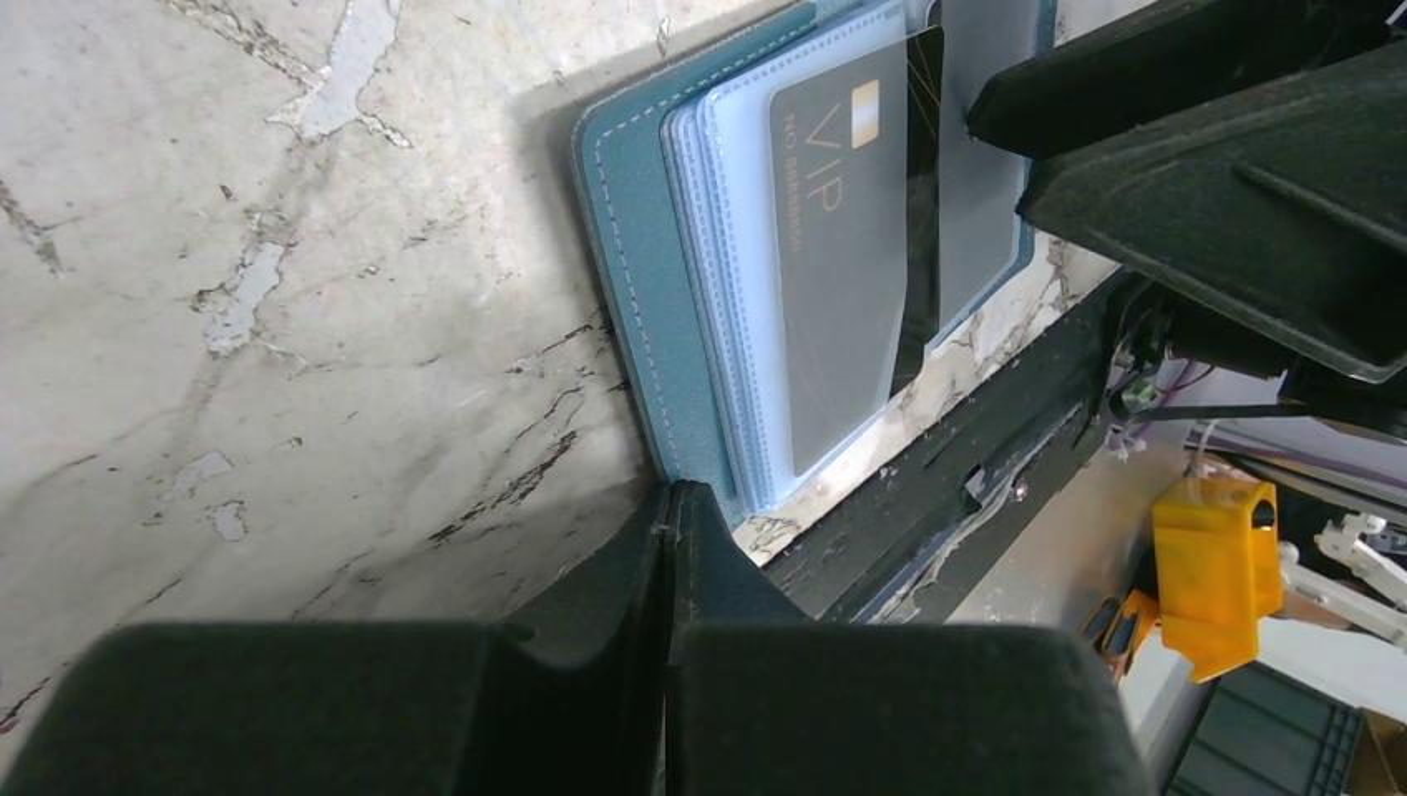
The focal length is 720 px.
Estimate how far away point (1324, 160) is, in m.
0.125
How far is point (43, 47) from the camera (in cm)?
6.6
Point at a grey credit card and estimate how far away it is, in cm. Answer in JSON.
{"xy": [837, 116], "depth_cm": 13.1}
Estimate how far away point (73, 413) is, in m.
0.077
